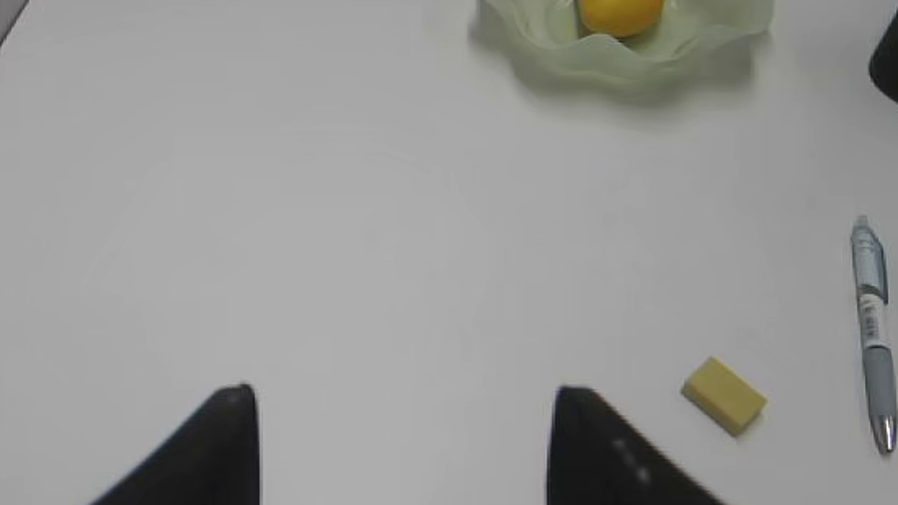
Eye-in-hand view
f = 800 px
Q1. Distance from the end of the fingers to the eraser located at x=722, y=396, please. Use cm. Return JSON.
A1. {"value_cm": 31}

